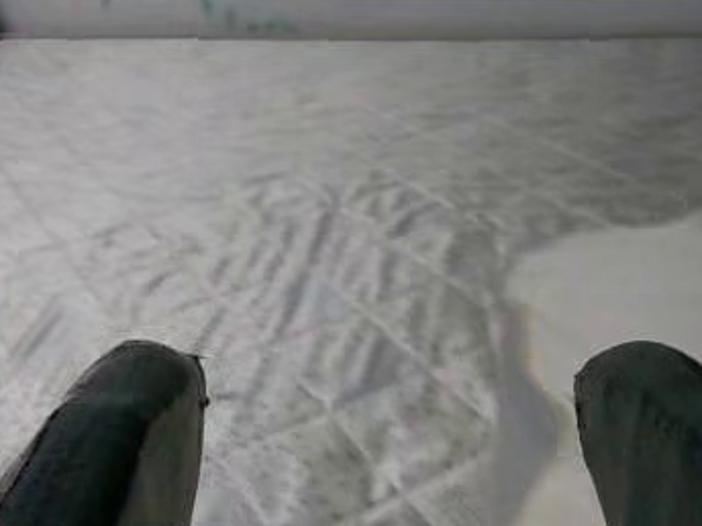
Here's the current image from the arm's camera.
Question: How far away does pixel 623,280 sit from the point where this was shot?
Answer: 52.2 cm

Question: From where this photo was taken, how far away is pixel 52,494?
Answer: 6.4 cm

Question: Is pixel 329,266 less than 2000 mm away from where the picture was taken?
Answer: Yep

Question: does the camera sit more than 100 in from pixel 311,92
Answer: Nope

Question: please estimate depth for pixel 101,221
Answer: 90.8 cm

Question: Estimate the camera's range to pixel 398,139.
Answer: 102.1 cm

